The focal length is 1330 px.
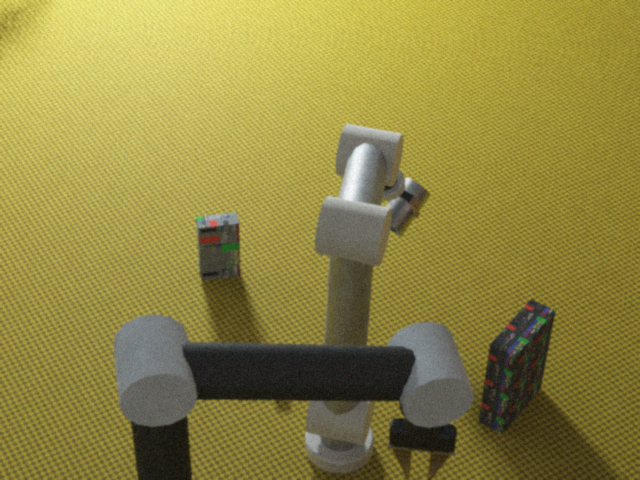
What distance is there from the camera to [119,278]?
9.871ft

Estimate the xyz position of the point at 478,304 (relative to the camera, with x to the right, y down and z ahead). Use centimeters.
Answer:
(35.4, 14.4, 296.7)

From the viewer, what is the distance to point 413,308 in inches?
116.28

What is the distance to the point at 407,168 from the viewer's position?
3329 mm

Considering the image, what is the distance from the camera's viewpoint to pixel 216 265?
2.987 meters

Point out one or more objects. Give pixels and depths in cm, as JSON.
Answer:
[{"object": "box", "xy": [218, 246], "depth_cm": 295.0}]

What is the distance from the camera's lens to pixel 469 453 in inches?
104.21

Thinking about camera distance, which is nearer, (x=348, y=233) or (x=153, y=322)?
(x=153, y=322)

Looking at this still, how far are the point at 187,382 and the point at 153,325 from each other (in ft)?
0.335

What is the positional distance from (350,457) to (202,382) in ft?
2.706

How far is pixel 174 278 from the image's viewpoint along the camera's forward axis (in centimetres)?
301.2

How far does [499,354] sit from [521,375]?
0.307ft

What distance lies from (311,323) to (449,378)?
104.4 centimetres

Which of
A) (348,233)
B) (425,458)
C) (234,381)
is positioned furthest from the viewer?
(425,458)

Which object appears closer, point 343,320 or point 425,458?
point 343,320

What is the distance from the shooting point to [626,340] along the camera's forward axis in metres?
2.891

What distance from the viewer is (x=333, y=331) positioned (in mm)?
2419

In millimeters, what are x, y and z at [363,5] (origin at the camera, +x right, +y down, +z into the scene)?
(128, -690, 3904)
